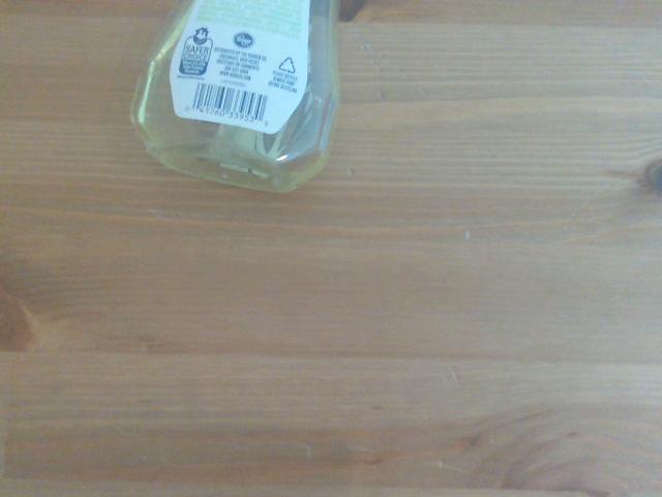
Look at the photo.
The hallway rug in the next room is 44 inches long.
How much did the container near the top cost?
I can't tell its price from the photo.
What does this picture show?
A clear, yellowish plastic bottle with a white label lies on a wooden surface, partly cut off by the top of the photo.
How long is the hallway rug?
The hallway rug is 44 inches long.
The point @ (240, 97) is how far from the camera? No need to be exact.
about 268 mm
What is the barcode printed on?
On the white label.
